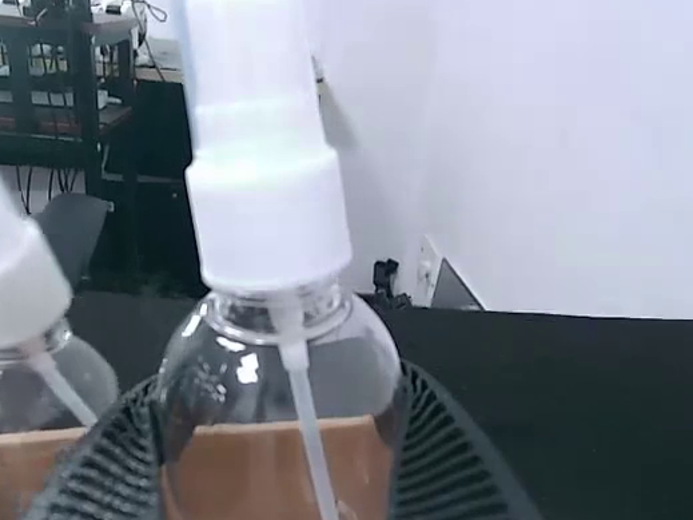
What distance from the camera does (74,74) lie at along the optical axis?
1.03 metres

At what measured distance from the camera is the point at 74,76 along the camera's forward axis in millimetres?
1036

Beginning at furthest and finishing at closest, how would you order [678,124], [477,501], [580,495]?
[678,124]
[580,495]
[477,501]

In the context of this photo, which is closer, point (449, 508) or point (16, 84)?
point (449, 508)

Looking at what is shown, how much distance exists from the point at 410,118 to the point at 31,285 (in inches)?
59.60

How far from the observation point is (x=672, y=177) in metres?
0.65

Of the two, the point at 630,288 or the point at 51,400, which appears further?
the point at 630,288

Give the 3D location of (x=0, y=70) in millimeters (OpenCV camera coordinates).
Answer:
(-676, -371, 1162)

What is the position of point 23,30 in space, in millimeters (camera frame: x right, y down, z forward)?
(-546, -388, 1006)

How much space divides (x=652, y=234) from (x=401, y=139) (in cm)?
98.9

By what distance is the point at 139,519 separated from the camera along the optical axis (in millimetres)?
85

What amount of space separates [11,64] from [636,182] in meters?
1.00

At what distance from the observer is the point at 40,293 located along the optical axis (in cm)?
11.7

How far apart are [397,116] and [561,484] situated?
142.2 centimetres

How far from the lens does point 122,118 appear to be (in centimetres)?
118.1

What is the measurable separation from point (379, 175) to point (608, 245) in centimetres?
97.8

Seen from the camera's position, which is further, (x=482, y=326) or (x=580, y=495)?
(x=482, y=326)

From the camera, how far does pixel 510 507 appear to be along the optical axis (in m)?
0.09

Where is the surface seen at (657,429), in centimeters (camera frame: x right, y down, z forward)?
(13.6, 7.4, 27.3)

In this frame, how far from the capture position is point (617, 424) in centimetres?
27.3

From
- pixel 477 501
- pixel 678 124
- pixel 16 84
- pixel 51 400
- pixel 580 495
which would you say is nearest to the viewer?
pixel 477 501

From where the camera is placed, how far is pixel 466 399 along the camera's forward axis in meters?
0.27

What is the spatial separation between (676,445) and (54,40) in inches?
42.54
